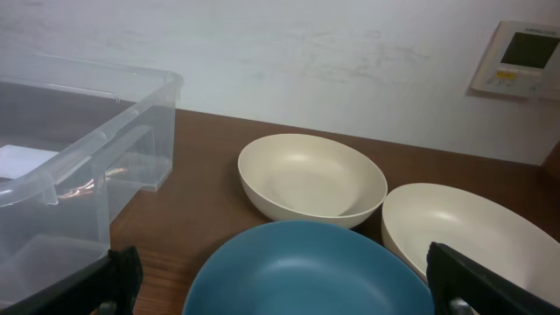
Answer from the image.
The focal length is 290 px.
Which way, and how far, should the hand shift sideways to be centered on the bowl at (311, 180), in millimetres?
right: 51

From the fingertips, how far forward (along the gripper axis) is the bowl at (311, 180), in millimetres?
314

